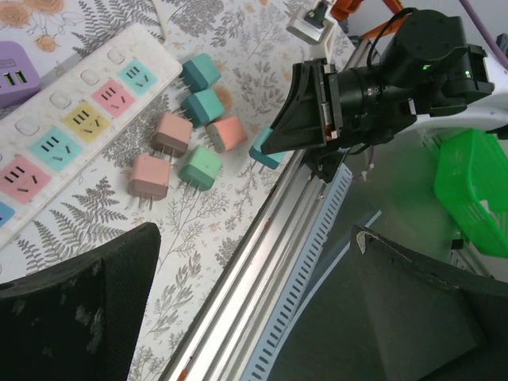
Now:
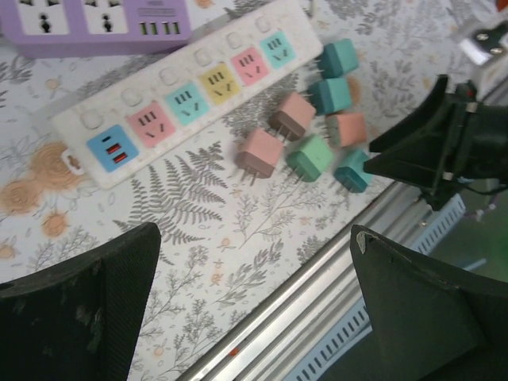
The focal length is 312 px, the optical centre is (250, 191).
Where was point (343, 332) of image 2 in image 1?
[281, 315]
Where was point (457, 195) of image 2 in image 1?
[342, 164]
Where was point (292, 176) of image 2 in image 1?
[190, 189]
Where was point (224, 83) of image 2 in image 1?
[91, 120]
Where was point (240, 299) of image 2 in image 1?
[174, 321]
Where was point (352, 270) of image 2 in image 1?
[274, 257]
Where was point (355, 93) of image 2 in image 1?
[227, 99]
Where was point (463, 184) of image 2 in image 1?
[343, 153]
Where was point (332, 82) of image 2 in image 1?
[201, 94]
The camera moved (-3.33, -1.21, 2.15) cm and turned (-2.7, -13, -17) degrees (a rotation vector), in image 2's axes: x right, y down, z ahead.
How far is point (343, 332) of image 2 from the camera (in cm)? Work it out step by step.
In image 1: (281, 315)
Lens distortion: small
Corrected for the turn = (281, 315) rotated by (2.7, 13, 17) degrees = (316, 317)
Disparity in x = 316 - 343 = -27 px
Pixels from centre = 316 - 250 = 66 px
Depth = (focal length × move right - pixels from centre × move ahead) / disparity = (312 × (-3.33) - 66 × 2.15) / (-27) = (-1038.96 - 141.9) / (-27) = -1180.86 / (-27) = 43.7 cm
